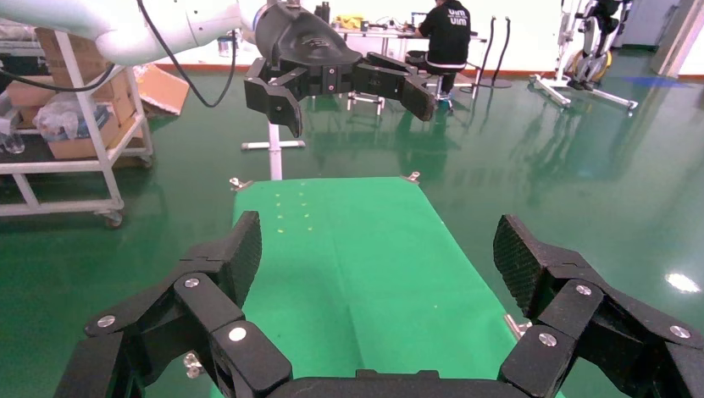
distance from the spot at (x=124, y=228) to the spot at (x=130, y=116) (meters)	0.72
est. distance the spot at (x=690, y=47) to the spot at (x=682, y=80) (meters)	0.38
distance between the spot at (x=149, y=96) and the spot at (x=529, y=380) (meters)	3.24
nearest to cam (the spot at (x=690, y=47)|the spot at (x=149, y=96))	spot at (x=149, y=96)
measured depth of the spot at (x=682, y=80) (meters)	4.19
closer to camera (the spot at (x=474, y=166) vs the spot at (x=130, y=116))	spot at (x=130, y=116)
